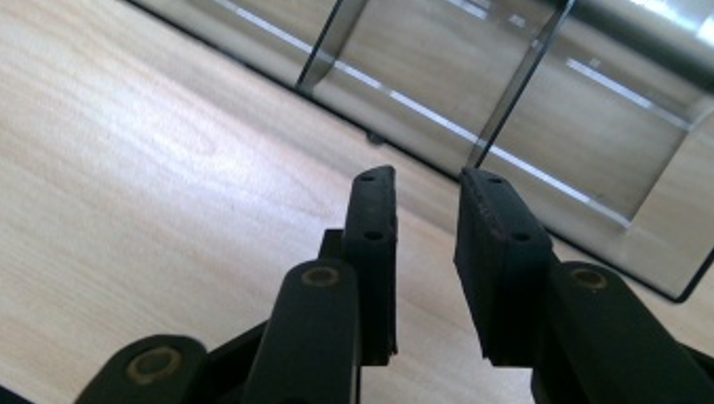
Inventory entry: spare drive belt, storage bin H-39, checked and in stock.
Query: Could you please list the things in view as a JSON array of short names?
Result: ["black gripper", "clear divided tray", "light wooden surface"]
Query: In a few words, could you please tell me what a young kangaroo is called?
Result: A joey
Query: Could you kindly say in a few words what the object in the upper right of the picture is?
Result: A transparent tray with compartments
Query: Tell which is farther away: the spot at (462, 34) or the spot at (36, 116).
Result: spot at (36, 116)
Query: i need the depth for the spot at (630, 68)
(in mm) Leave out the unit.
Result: 145
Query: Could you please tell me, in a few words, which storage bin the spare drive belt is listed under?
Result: Bin H-39
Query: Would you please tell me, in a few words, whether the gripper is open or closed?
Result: Partly open
